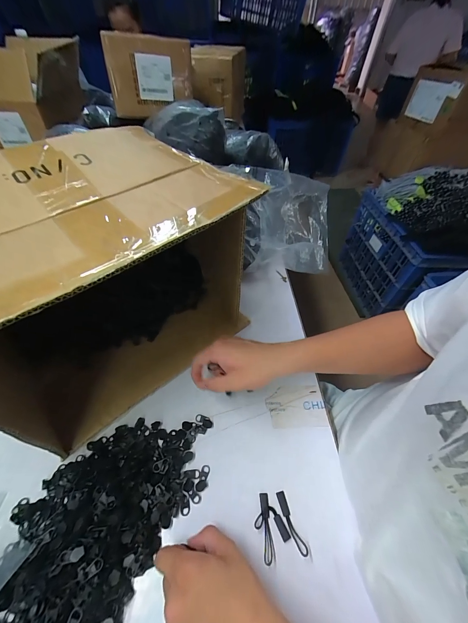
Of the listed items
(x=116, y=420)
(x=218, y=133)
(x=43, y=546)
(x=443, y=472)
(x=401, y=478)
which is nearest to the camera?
(x=443, y=472)

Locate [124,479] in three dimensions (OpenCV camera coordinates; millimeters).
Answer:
(-130, 200, 298)

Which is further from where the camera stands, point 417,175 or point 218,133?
point 417,175

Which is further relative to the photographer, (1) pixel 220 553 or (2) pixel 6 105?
(2) pixel 6 105

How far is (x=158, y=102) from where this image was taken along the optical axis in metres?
0.776

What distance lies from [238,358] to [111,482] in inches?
8.18

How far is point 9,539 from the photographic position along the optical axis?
0.274 m

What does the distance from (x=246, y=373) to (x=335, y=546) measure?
0.207m

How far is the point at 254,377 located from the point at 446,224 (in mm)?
1307

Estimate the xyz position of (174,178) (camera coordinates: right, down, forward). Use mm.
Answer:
(-72, -162, 306)

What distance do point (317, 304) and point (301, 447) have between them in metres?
1.169

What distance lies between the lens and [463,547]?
183 mm

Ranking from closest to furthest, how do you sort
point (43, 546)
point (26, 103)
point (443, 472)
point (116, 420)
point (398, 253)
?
point (443, 472)
point (43, 546)
point (116, 420)
point (26, 103)
point (398, 253)

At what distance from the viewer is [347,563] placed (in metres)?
0.264

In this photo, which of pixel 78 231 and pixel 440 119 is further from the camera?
pixel 440 119

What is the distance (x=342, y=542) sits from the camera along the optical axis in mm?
276

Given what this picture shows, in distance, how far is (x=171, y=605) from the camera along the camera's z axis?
210 mm

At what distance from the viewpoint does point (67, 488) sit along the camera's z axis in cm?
30.0

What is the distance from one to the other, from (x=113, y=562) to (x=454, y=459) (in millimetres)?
326

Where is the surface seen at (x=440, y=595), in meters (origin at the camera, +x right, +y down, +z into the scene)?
(0.153, 0.211, 0.186)

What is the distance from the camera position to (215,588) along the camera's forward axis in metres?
0.212

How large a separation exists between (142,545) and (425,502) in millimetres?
276

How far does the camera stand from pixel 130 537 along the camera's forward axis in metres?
0.267
